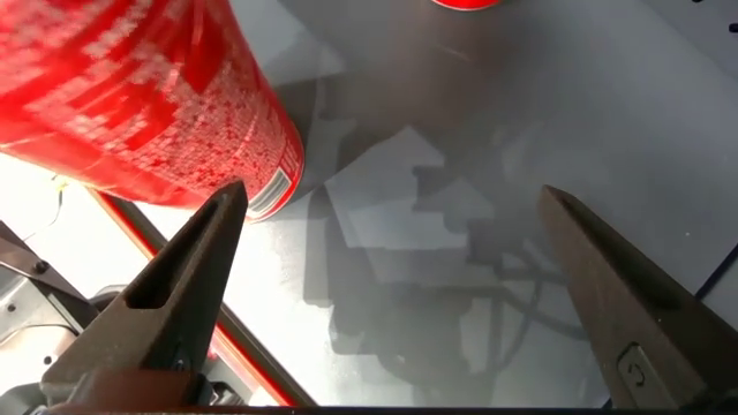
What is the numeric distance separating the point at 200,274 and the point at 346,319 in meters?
0.146

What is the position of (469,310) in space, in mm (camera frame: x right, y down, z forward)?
(56, 58, 209)

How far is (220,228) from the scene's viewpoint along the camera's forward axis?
0.315 feet

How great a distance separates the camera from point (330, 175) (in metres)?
0.228

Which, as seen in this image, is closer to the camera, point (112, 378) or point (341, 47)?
point (112, 378)

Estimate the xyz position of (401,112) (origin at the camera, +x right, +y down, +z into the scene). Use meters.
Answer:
(0.020, -0.056, 0.224)

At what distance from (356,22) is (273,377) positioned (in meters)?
0.207

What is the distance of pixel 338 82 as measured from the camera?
0.744 ft

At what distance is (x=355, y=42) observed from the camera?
0.226 meters

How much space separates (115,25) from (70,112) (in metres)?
0.019

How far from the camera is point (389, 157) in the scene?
223mm

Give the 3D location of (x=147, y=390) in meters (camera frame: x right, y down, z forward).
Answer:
(-0.034, 0.028, 0.058)

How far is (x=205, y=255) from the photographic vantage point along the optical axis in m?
0.087

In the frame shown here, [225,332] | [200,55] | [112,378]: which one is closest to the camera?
[112,378]

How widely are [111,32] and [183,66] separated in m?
0.021

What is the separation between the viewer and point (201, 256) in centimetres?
8.4

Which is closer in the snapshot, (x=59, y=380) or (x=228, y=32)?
(x=59, y=380)

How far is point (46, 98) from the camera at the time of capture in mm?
65

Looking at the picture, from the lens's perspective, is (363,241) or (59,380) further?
(363,241)

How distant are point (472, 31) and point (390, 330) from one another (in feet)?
0.594

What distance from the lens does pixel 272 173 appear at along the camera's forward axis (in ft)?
0.573

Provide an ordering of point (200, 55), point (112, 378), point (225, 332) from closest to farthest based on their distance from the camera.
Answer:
point (112, 378)
point (200, 55)
point (225, 332)
